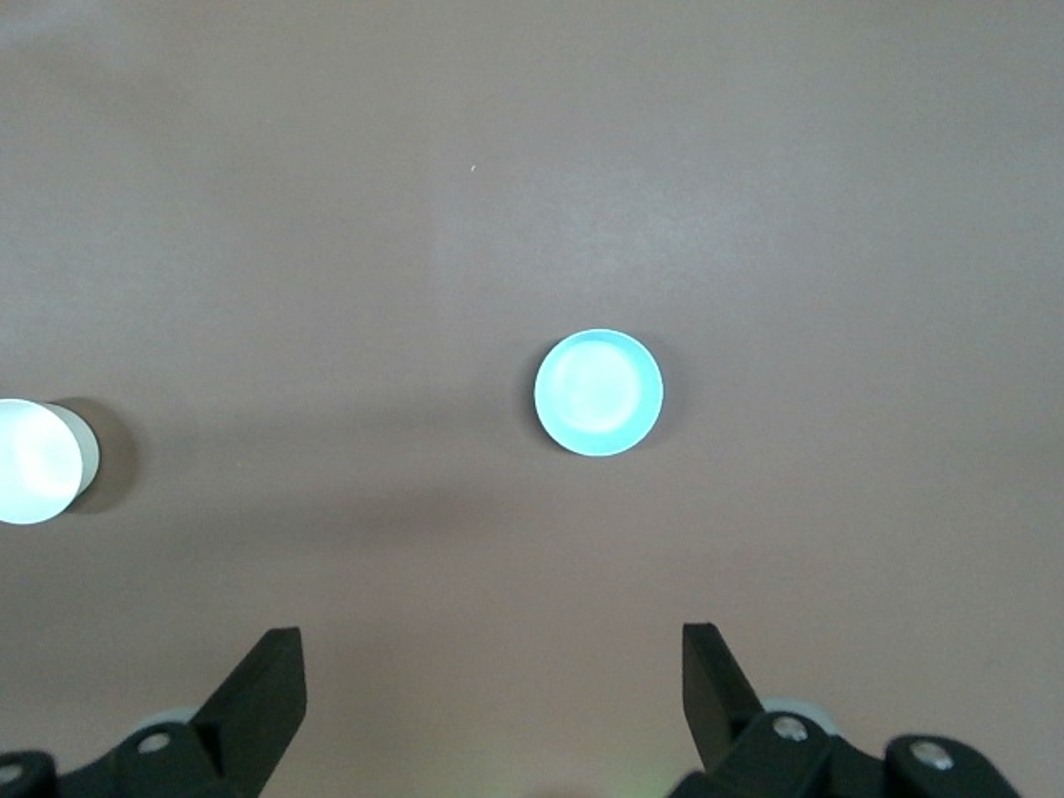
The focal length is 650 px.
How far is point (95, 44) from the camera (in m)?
0.590
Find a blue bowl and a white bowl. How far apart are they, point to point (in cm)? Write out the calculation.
Blue bowl: pixel (599, 393), depth ≈ 64.0 cm
White bowl: pixel (35, 459), depth ≈ 61.0 cm
Offset across the image ≈ 54.6 cm
Depth offset = 64.0 - 61.0 = 3.0 cm
Distance = sqrt(offset across the image^2 + depth offset^2) = sqrt(54.6^2 + 3.0^2) = 54.7 cm
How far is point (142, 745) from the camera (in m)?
0.102
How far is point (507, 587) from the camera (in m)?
0.674
